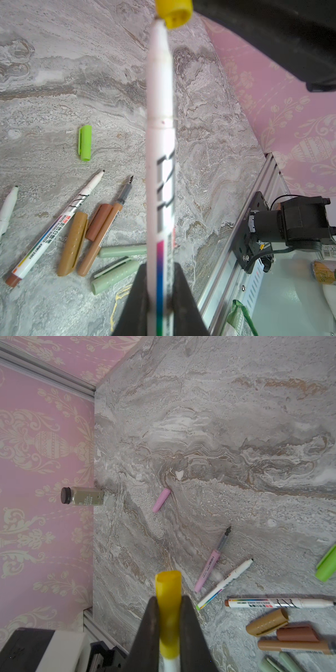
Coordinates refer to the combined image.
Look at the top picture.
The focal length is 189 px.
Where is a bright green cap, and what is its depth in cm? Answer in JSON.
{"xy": [85, 142], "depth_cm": 22.9}
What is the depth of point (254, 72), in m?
0.59
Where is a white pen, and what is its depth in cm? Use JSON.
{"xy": [159, 151], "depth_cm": 6.1}
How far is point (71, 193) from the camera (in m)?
0.21
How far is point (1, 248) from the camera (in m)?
0.17
